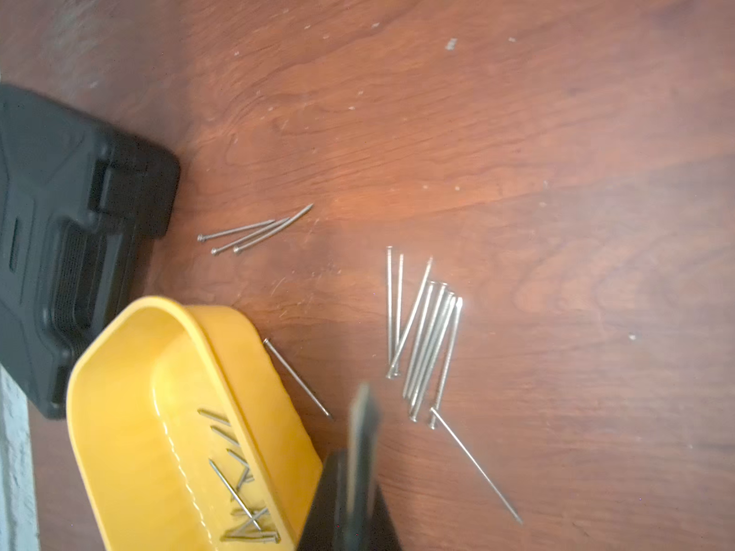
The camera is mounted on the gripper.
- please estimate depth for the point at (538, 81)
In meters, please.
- 0.17 metres
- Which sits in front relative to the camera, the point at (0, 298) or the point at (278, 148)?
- the point at (278, 148)
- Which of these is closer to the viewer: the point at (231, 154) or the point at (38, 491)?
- the point at (231, 154)
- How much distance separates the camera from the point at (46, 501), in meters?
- 0.41 metres
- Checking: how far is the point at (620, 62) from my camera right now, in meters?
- 0.15 metres
